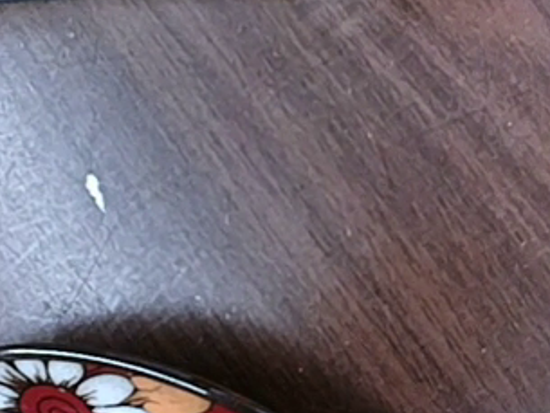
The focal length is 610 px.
Prompt: Give me the range from the camera to the surface at (x=504, y=392). Roughly is fine. Reply in plain English.
Response: It's about 122 millimetres away.

Prompt: How far is the surface at (x=504, y=392) from the surface at (x=329, y=238)? Roughly is fine. Reply in plain English.
Response: About 51 millimetres, straight-line.

Prompt: How much distance separates the camera from the surface at (x=352, y=219)? Roughly is fine. Reply in plain English.
Response: 126 millimetres from the camera.

Prompt: Tell me the distance from the viewpoint to the surface at (x=238, y=201). Roughly is fine. Reply in plain English.
Response: Looks like 129 millimetres.

Prompt: Depth estimate for the surface at (x=73, y=210), please. Roughly is fine. Reply in plain English.
Response: 135 millimetres or so.

